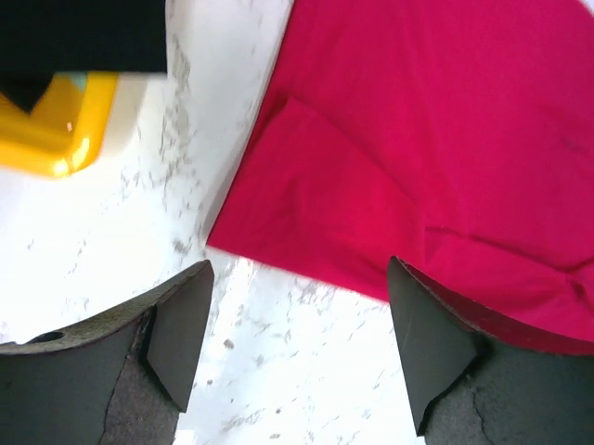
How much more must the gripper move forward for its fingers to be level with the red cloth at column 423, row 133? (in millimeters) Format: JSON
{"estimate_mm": 169}
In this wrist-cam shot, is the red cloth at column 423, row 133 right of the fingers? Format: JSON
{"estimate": true}
